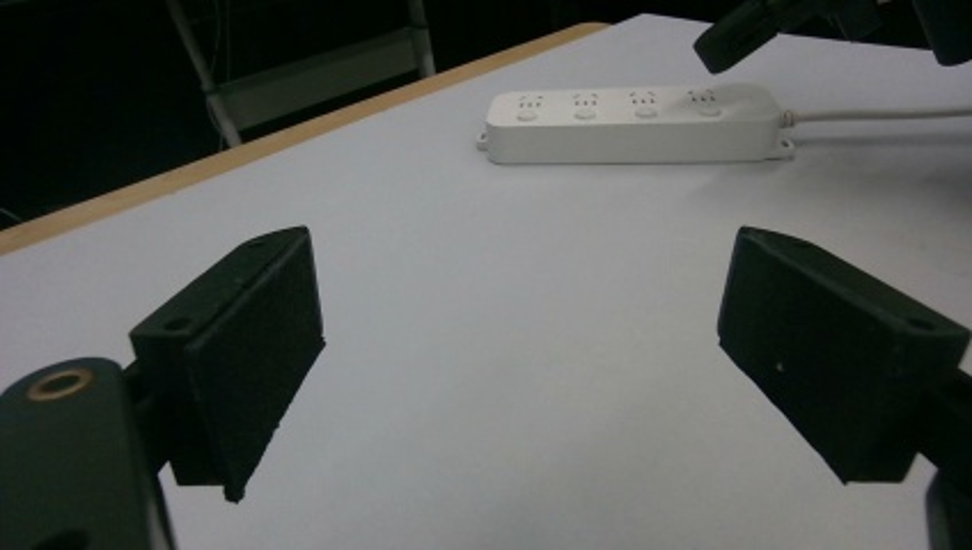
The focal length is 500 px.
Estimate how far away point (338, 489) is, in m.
0.193
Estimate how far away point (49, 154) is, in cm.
156.8
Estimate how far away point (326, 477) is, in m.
0.198
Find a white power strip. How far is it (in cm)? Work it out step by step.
Pixel: (679, 122)
Edges: (487, 123), (780, 123)
Size in the image = 780 − 487 = 293 px
Physical size ≈ 19.8 cm
Distance from the camera = focal length × physical size ÷ size in the image = 500 × 19.8 ÷ 293 = 33.8 cm
